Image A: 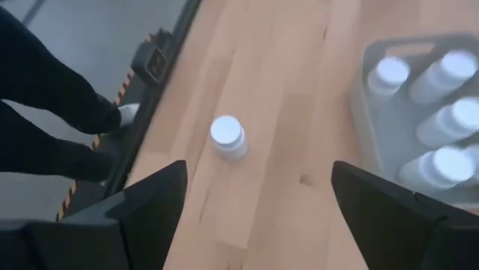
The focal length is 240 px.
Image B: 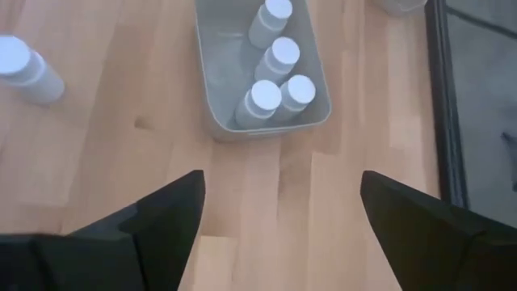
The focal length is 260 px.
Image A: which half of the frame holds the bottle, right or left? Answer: Right.
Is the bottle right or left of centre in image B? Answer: Left.
